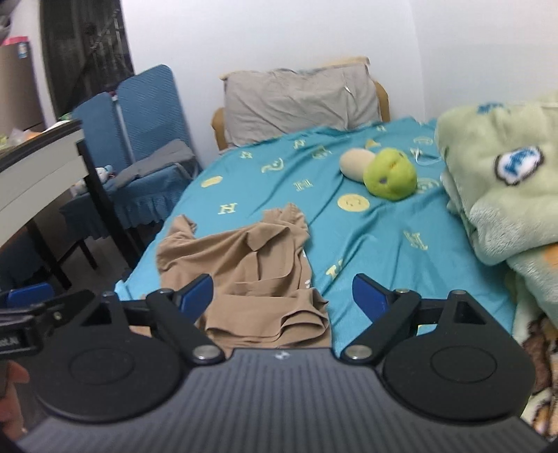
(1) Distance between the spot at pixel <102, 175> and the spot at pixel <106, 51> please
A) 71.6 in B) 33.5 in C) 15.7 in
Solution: B)
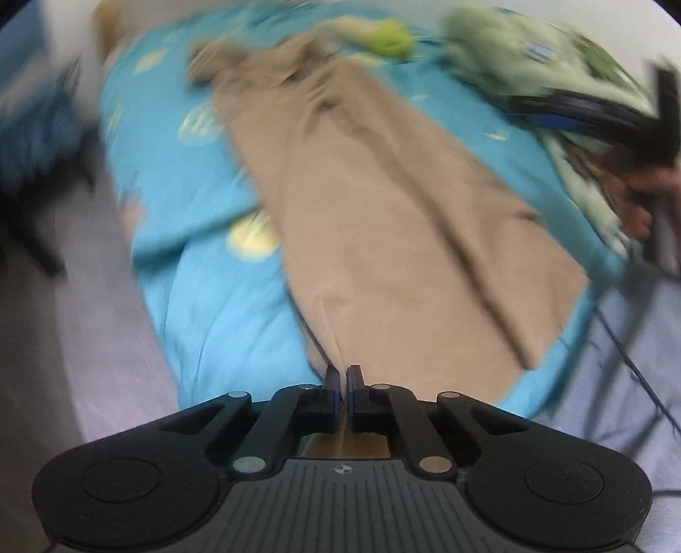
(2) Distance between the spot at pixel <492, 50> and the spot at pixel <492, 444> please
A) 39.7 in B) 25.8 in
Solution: B)
